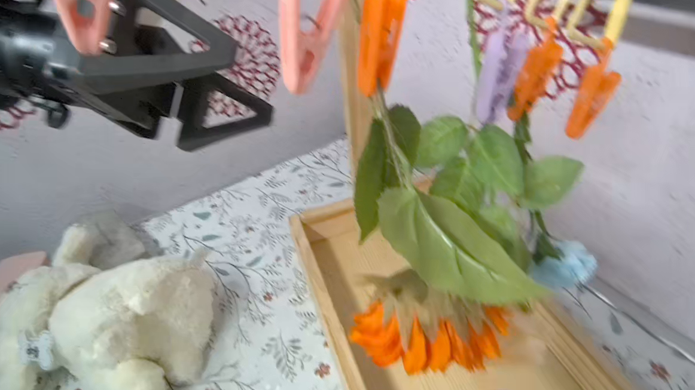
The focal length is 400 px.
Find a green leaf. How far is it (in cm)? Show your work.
Location: (432, 233)
Opposite edges: (387, 189), (503, 303)
Size in pixels = √((503 − 387)² + (303 − 189)²) = 163 px
Physical size ≈ 8.3 cm
Distance = focal length × physical size / size in pixels = 400 × 8.3 / 163 = 20.4 cm
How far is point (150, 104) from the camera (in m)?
0.250
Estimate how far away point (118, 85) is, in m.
0.208
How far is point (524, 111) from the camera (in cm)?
30.5
